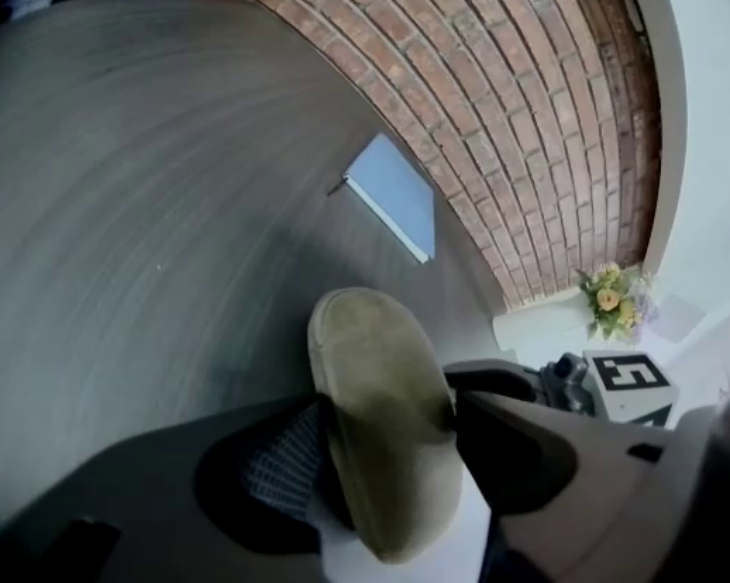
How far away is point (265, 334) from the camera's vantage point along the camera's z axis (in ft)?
0.35

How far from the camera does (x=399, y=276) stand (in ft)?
0.73

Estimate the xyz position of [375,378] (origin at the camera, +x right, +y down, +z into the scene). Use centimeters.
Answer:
(0.4, 3.5, 8.1)

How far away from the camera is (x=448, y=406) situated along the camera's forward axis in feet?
0.28

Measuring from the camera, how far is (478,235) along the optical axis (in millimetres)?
618

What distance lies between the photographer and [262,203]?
0.13 meters

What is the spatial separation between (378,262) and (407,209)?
121 mm

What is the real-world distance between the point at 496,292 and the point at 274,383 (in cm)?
75.3

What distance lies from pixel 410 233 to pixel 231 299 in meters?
0.21

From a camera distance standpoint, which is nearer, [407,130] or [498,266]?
[407,130]

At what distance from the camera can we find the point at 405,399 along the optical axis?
0.08 meters

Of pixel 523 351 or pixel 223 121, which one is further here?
pixel 523 351

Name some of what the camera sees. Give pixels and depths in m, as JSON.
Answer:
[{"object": "case", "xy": [376, 413], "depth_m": 0.076}]

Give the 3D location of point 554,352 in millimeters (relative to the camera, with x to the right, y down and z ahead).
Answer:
(953, 319, 814)

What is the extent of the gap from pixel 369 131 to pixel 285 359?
372mm

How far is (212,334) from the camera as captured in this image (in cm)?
9.0

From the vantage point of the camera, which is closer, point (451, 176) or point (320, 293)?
point (320, 293)

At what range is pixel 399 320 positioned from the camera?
0.10 metres
